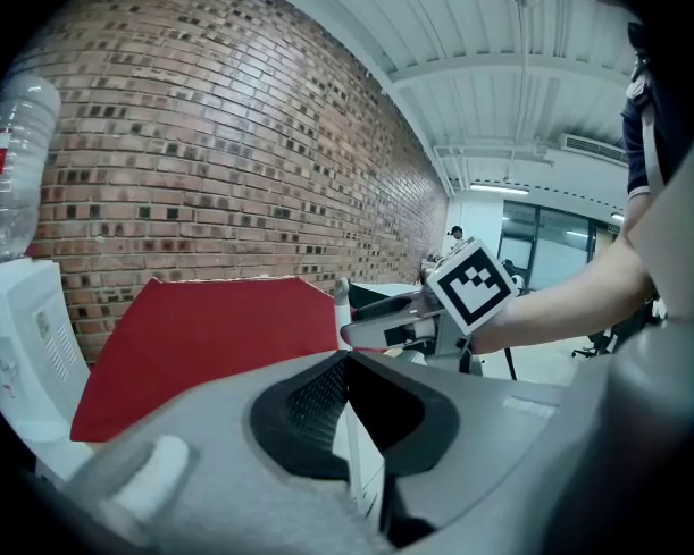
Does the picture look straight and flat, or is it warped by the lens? It is warped by a wide fisheye-style lens, with curved lines and dark corners.
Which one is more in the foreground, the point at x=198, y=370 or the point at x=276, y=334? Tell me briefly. The point at x=198, y=370 sits closer.
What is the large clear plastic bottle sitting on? A white water dispenser
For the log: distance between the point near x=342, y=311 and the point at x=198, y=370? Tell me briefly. Close to 23.4 centimetres.
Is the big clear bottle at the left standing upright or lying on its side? It is standing upright.
